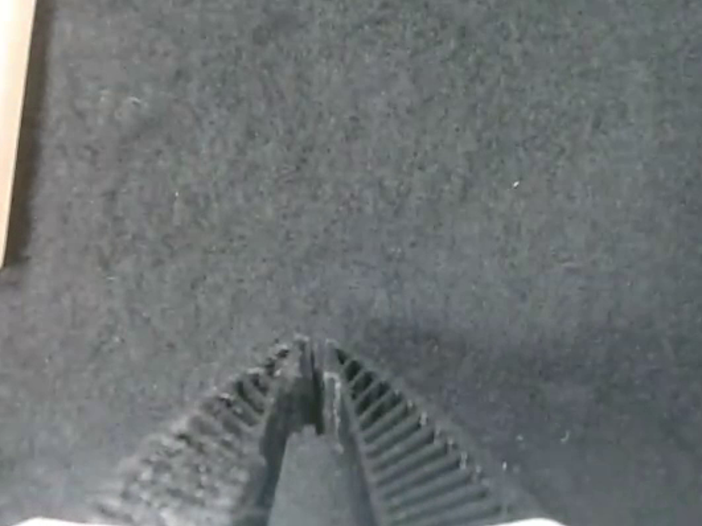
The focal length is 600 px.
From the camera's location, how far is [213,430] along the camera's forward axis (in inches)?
3.93

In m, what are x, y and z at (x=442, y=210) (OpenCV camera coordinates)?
(0.021, -0.012, 0.138)

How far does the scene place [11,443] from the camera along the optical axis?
0.457 feet

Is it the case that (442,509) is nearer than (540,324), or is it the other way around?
(442,509)

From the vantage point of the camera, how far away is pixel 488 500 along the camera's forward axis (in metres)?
0.088

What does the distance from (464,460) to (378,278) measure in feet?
0.173

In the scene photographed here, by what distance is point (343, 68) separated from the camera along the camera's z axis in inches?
5.59

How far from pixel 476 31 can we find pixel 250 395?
3.81 inches

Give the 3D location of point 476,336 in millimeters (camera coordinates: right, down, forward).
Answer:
(28, 17, 135)

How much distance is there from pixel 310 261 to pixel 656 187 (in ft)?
0.261

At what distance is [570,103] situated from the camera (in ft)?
0.452

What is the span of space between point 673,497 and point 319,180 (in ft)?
0.342

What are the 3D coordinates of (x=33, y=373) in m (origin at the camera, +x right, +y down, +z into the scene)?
(-0.074, 0.026, 0.141)

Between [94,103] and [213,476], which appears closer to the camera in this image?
[213,476]

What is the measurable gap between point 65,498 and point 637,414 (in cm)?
12.9

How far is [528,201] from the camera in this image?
0.137m

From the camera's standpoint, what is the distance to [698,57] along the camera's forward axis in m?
0.136

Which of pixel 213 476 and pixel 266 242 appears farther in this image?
pixel 266 242

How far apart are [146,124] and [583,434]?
12.3cm

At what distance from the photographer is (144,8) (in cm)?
14.6

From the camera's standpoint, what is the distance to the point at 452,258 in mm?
137
